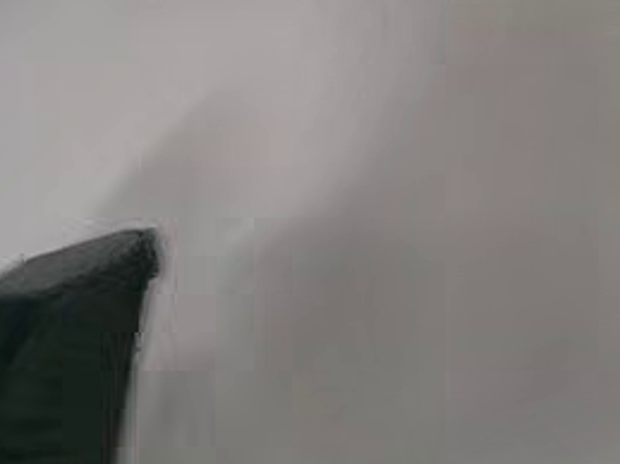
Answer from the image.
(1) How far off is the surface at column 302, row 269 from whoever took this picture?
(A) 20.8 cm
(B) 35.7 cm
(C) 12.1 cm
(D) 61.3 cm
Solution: C
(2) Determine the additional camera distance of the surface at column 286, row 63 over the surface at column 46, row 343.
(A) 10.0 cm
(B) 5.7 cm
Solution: B
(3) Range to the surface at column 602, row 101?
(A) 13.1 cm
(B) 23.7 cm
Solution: A
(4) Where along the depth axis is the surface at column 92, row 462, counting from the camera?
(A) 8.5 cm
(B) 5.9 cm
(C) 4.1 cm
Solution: A
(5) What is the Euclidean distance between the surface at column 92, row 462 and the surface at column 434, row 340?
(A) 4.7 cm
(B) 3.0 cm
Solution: A
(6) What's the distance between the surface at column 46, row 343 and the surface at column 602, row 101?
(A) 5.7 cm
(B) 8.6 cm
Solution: B
